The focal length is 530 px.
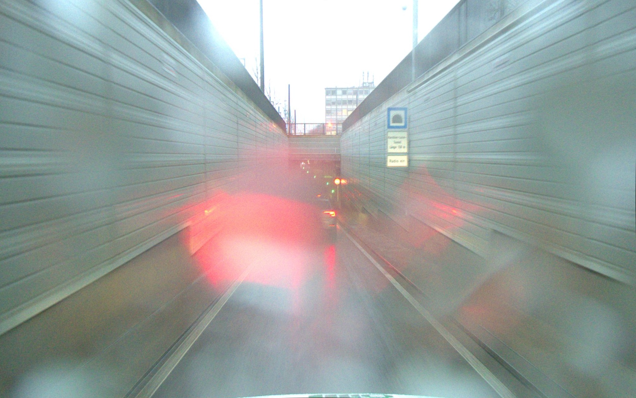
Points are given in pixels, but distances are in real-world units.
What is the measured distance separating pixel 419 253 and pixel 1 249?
1255 centimetres

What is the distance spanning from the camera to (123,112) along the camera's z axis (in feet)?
18.4

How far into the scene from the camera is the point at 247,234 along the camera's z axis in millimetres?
16829

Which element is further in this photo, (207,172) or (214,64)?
(214,64)

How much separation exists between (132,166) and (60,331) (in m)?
2.18

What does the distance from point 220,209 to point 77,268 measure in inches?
293

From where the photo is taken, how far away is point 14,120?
351 centimetres

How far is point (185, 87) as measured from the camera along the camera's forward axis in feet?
27.8

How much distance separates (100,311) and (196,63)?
5.39 metres

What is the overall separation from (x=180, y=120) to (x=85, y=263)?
3.79 m

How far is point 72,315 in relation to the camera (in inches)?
174

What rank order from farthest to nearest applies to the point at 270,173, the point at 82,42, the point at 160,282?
the point at 270,173 → the point at 160,282 → the point at 82,42

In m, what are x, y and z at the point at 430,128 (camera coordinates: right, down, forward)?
(2.55, -1.52, 12.71)

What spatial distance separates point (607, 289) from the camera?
205 inches

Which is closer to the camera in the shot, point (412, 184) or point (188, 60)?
point (188, 60)

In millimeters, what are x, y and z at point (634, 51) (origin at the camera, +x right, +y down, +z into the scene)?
(2756, -1210, 4730)

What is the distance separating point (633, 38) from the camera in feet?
15.6

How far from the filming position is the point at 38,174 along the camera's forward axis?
3.82 meters

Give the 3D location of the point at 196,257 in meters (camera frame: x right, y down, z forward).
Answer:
(-2.15, 0.99, 9.08)

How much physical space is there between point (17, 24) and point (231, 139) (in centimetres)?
1001

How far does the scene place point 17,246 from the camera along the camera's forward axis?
3.50 metres

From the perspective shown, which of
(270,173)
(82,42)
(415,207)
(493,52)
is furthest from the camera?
(270,173)

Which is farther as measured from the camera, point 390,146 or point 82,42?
point 390,146
